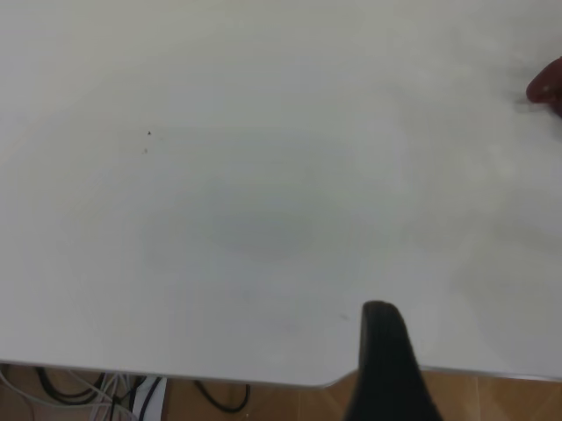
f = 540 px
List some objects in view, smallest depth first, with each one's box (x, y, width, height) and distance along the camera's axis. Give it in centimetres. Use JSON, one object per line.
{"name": "black cable", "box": [35, 367, 69, 39], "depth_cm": 128.1}
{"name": "white power strip", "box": [133, 376, 34, 45], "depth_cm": 129.0}

